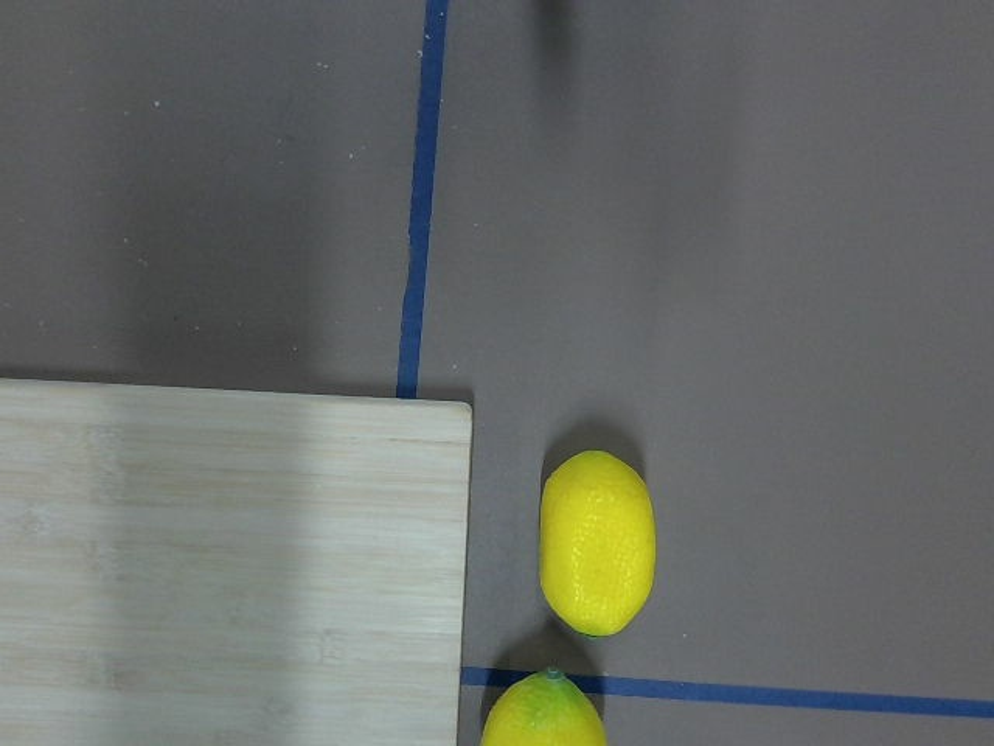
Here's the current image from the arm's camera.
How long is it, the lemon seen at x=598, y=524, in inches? About 3.2 in
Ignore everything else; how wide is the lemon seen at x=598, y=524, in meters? About 0.050 m
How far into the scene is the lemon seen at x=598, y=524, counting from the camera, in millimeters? About 314 mm
